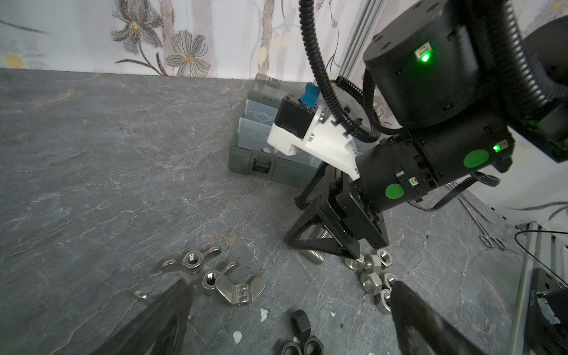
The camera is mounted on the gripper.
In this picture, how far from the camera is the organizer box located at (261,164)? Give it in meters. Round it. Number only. 0.30
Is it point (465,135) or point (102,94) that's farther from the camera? point (102,94)
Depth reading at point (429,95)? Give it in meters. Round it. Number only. 0.12
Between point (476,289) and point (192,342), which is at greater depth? point (476,289)
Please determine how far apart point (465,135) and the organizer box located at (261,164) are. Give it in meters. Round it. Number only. 0.23
